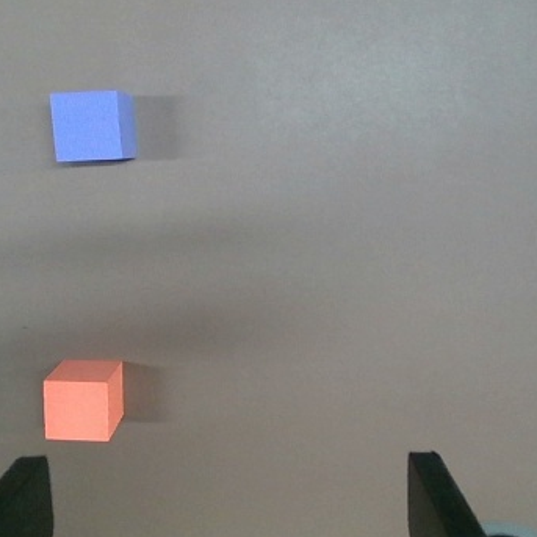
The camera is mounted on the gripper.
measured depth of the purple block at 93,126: 20.8 inches
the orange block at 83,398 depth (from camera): 22.5 inches
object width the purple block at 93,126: 2.9 inches
